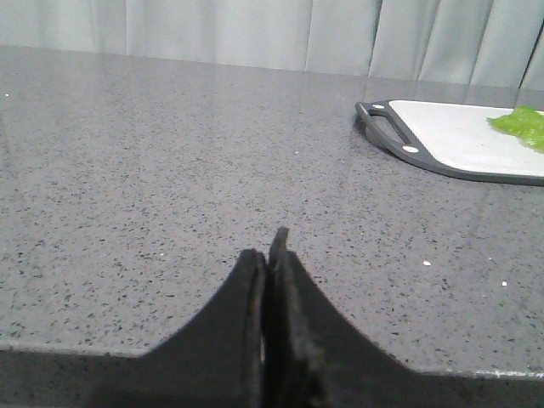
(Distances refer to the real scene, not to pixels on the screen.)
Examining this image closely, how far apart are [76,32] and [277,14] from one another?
0.350 m

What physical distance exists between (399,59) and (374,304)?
0.621 m

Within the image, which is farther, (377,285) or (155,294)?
(377,285)

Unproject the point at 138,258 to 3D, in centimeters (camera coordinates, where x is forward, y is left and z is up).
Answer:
(23.6, 7.6, -4.1)

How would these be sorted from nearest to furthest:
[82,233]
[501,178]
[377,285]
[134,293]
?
[134,293]
[377,285]
[82,233]
[501,178]

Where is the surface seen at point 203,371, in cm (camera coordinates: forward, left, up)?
(6.1, 1.0, -2.7)

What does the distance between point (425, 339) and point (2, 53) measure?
29.57 inches

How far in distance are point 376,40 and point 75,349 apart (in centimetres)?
68.6

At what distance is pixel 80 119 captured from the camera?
16.96 inches

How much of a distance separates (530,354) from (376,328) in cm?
7.2

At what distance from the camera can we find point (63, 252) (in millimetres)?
236

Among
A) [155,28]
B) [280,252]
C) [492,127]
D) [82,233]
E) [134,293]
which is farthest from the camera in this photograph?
[155,28]

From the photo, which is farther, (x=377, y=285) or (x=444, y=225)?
(x=444, y=225)

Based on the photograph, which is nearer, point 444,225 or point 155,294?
point 155,294

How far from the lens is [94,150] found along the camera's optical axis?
0.366m

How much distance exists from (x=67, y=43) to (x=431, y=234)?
0.707 m

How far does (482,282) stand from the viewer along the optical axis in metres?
0.242

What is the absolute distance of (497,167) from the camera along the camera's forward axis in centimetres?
38.5

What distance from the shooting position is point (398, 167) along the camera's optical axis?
1.267 ft

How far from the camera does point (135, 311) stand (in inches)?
7.88

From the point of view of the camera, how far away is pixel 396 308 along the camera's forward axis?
0.216m

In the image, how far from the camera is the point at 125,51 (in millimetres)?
740

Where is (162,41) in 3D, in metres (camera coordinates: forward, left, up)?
(0.731, 0.192, 0.251)
